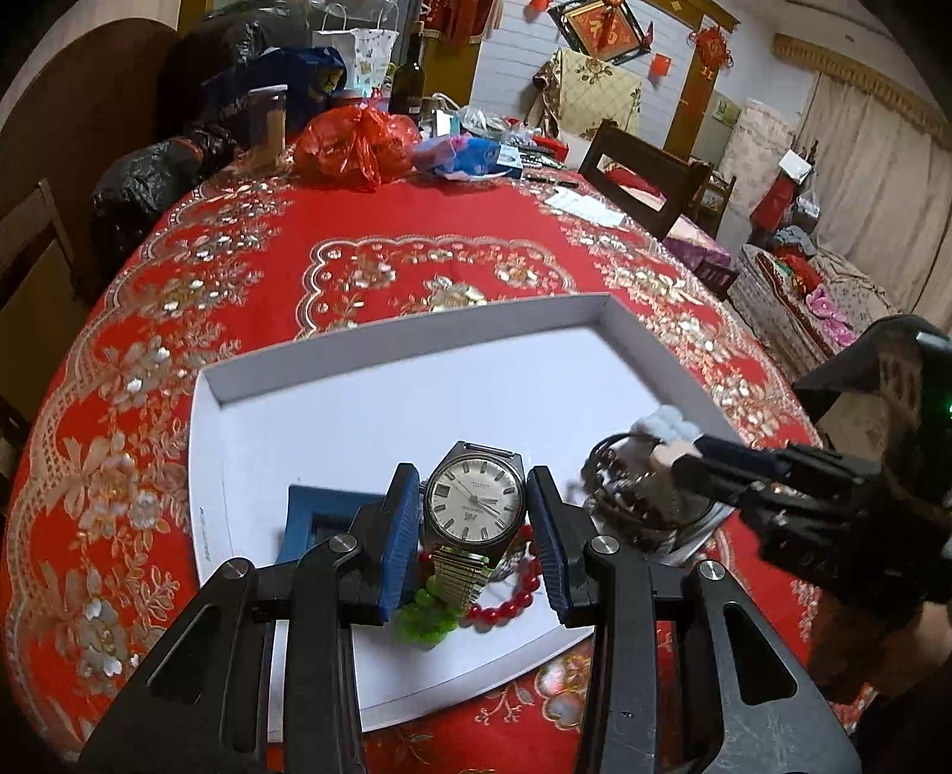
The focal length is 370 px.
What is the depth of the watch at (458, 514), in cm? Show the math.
Actual span ~ 3.3 cm
Edges: (423, 494), (509, 545)
Span in the image = sqrt((509 - 423)**2 + (545 - 494)**2) = 100 px
Distance from the camera = focal length * actual span / span in the image = 370 * 3.3 / 100 = 12.2 cm
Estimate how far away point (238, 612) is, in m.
0.052
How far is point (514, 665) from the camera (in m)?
0.125
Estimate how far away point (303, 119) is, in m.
0.535
